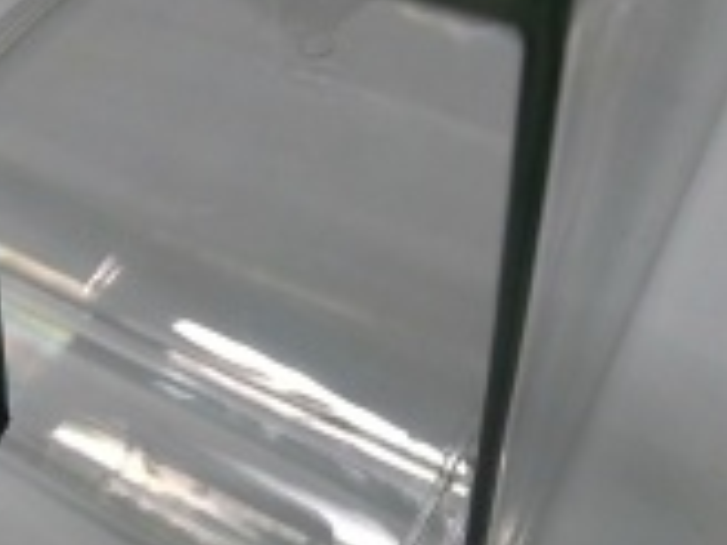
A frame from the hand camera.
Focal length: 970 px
What distance is there between pixel 308,374 and pixel 591,529? Use meters.
Answer:
approximately 0.05 metres
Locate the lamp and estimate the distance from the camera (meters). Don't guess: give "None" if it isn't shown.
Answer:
None
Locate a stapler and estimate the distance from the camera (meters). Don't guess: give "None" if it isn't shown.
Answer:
None
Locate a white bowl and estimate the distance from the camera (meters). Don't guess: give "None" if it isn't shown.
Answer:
None
Pixel 387,268 further away than pixel 547,471?
Answer:
yes
What's the distance to the box at 250,206 from the camera position? Use meters. Don't guess: give "None" if it isn't shown.
Answer:
approximately 0.18 metres
